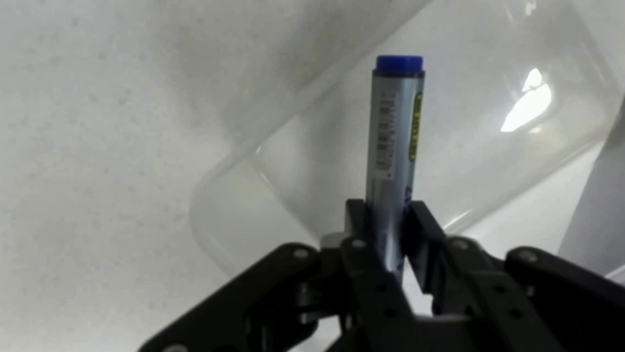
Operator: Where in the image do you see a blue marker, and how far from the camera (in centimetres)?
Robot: (395,137), 15 centimeters
